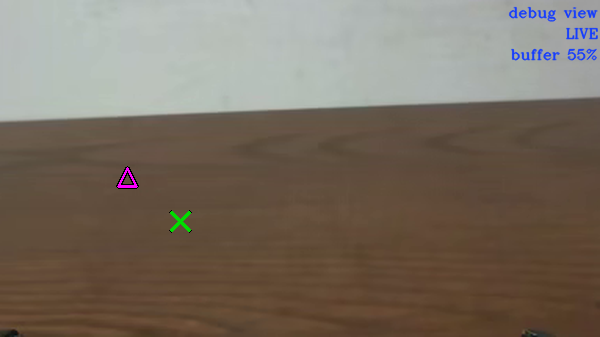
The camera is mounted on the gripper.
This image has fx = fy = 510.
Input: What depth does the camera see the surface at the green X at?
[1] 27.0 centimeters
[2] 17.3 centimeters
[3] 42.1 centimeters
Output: 3
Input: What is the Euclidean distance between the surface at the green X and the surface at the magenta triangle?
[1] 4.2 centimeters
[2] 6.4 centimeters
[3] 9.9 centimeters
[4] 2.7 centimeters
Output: 3
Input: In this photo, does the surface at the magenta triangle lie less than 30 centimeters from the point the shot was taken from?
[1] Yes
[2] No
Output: 2
